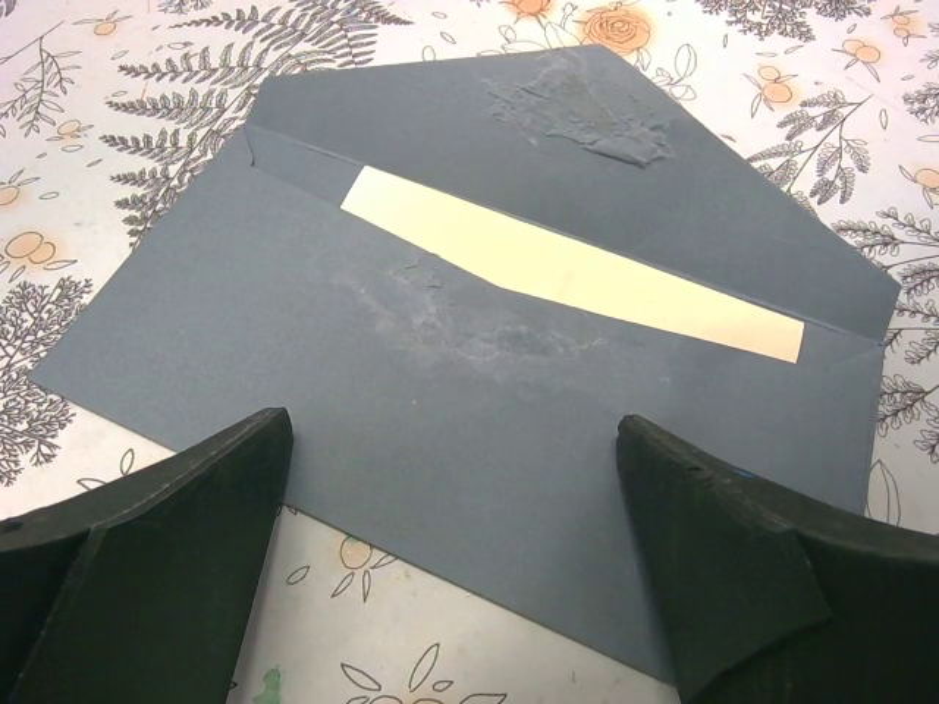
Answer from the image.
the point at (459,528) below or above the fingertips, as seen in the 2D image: below
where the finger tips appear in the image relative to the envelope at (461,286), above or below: below
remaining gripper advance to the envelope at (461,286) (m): 0.04
